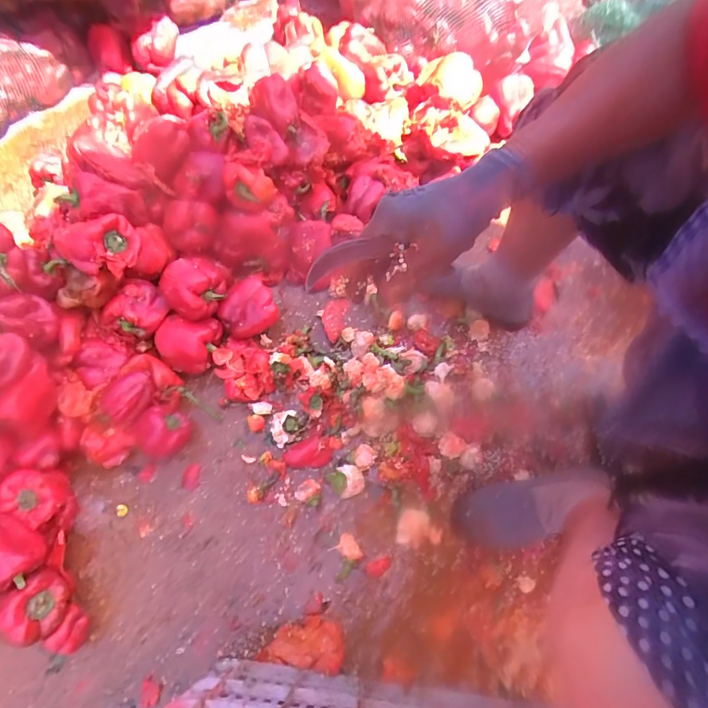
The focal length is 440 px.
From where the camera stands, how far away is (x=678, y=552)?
28.8 centimetres

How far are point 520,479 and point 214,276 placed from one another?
23.10 inches

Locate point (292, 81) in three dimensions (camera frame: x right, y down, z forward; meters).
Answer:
(-0.114, -0.510, 0.822)

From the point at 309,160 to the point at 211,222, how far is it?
0.793ft

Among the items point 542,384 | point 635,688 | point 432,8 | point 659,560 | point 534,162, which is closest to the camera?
point 635,688

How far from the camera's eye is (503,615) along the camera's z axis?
24.31 inches

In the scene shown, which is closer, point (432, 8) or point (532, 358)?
point (532, 358)

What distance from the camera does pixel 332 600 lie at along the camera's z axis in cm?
64.1

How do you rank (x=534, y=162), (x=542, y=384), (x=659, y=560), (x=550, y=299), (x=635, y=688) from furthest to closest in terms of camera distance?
(x=550, y=299) > (x=542, y=384) > (x=534, y=162) > (x=659, y=560) > (x=635, y=688)

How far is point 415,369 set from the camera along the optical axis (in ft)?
2.481

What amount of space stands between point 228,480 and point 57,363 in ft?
1.035

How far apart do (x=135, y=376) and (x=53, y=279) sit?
7.49 inches

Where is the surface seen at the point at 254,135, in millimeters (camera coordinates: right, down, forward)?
(-168, -368, 742)

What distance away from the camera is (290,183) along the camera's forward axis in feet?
2.814

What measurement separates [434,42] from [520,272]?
63.1cm

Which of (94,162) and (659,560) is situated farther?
(94,162)

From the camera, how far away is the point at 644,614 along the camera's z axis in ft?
0.846

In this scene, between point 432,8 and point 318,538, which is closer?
point 318,538

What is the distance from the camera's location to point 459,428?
0.725m

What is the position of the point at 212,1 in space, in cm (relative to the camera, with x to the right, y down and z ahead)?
(-37.5, -93.2, 116.4)

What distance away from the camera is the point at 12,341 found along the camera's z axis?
0.571m

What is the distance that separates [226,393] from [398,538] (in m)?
0.367

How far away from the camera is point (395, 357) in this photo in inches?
30.90
